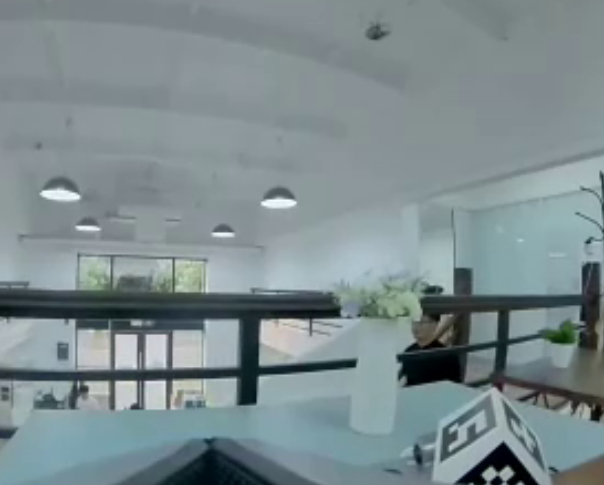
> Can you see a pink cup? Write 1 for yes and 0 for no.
0
